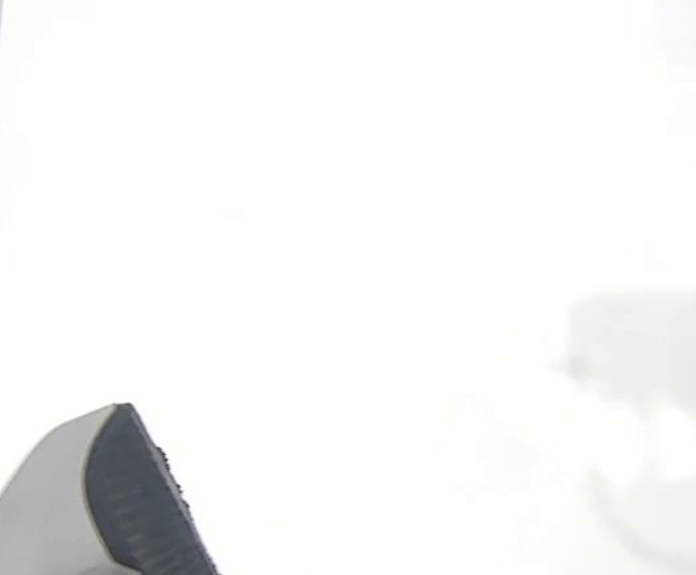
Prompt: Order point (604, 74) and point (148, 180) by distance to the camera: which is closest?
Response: point (604, 74)

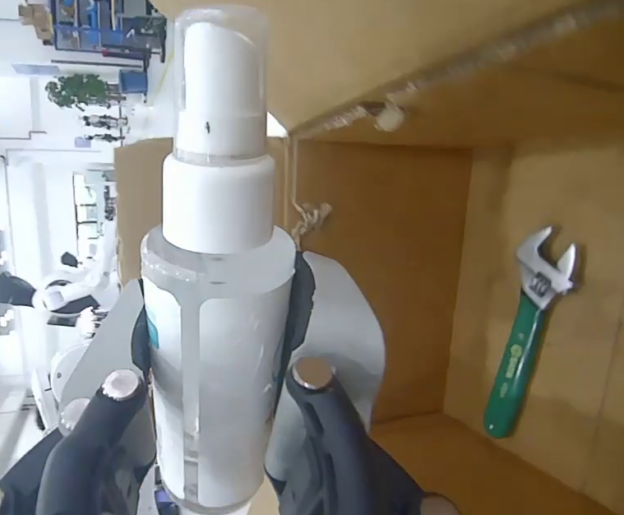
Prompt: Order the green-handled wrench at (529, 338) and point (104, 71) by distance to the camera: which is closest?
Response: green-handled wrench at (529, 338)

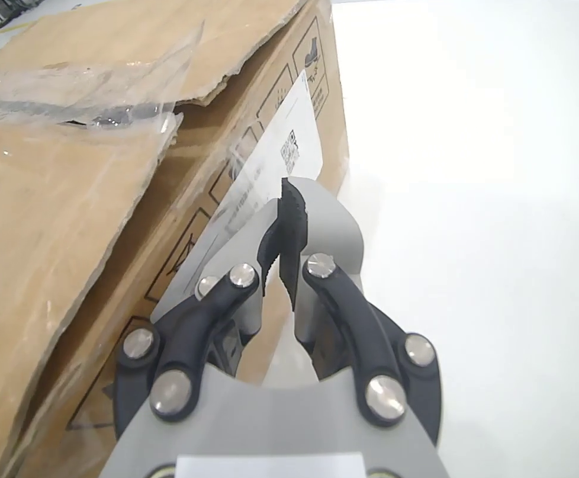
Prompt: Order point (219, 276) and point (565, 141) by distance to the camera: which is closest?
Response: point (219, 276)

